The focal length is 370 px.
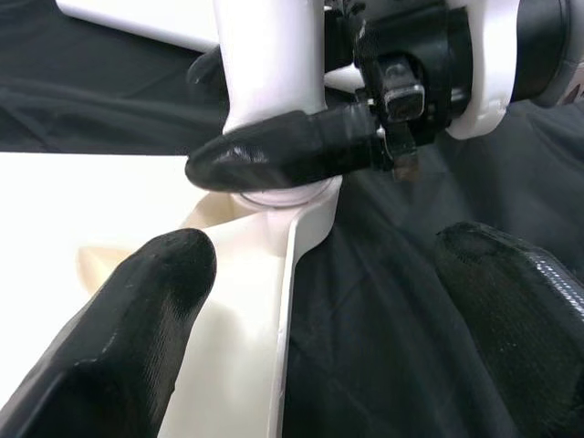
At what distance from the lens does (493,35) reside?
109 millimetres

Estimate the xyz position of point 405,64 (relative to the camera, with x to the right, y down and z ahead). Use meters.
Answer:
(0.036, -0.051, 0.122)

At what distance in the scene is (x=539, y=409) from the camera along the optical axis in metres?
0.062

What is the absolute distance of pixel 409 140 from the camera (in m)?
0.127

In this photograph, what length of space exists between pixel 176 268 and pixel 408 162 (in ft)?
0.277

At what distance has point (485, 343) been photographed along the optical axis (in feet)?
0.249

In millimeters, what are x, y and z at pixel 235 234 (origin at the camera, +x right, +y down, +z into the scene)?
(-30, 8, 182)

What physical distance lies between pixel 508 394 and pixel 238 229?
0.440 ft

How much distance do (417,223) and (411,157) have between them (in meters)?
0.113

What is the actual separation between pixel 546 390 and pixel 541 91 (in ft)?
0.346

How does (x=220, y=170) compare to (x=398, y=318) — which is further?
(x=398, y=318)

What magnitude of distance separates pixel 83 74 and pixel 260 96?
0.734ft

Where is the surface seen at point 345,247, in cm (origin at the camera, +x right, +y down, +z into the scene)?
(3.0, 1.8, 22.7)

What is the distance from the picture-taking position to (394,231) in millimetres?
233

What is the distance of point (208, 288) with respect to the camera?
0.095 metres

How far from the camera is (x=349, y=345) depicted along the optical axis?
197 millimetres

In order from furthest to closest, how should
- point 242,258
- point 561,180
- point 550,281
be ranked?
point 561,180
point 242,258
point 550,281

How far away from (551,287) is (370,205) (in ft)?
0.586

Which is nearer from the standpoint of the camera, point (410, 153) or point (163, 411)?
point (163, 411)

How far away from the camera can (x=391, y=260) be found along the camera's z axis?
0.223 metres

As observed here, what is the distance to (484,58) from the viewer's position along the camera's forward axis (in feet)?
0.367

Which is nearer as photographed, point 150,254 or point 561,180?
point 150,254

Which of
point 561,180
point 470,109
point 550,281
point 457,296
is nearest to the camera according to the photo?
point 550,281
